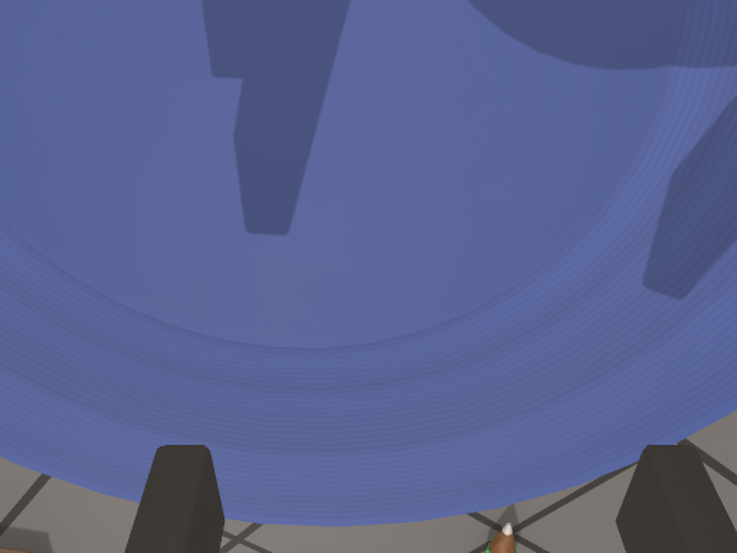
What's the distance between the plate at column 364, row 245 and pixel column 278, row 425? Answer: 53 millimetres.
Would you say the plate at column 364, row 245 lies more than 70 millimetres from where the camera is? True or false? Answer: True.
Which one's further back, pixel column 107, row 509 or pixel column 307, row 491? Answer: Pixel column 107, row 509.
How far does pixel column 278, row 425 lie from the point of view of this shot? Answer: 160 millimetres.
